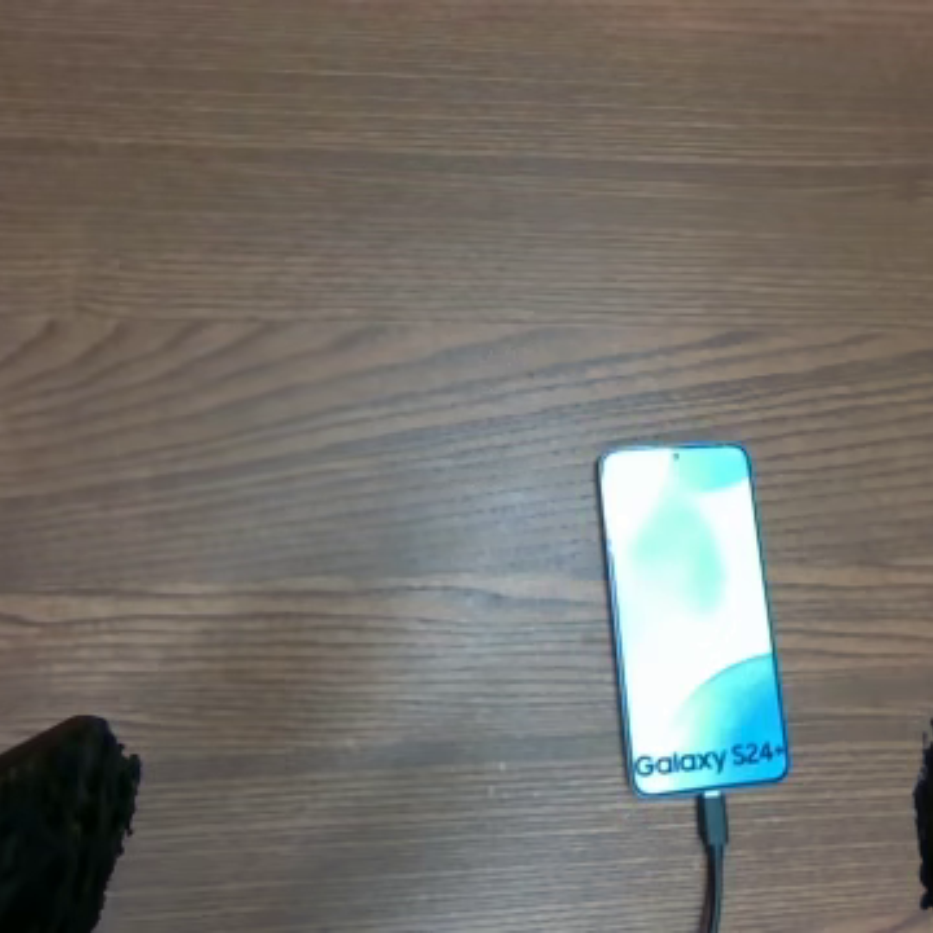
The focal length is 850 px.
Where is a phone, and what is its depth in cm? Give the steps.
Pixel: (703, 721)
Endpoints: (669, 445), (712, 790)
Size in pixels = √((712 - 669)² + (790 - 445)²) = 348 px
Actual size ≈ 15.8 cm
Distance = focal length · actual size / size in pixels = 850 · 15.8 / 348 = 38.6 cm
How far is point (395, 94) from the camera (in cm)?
42.7
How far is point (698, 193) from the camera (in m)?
0.45
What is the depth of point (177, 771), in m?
0.35
